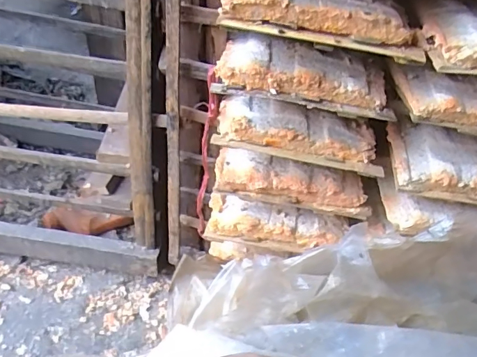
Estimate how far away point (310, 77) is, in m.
0.578
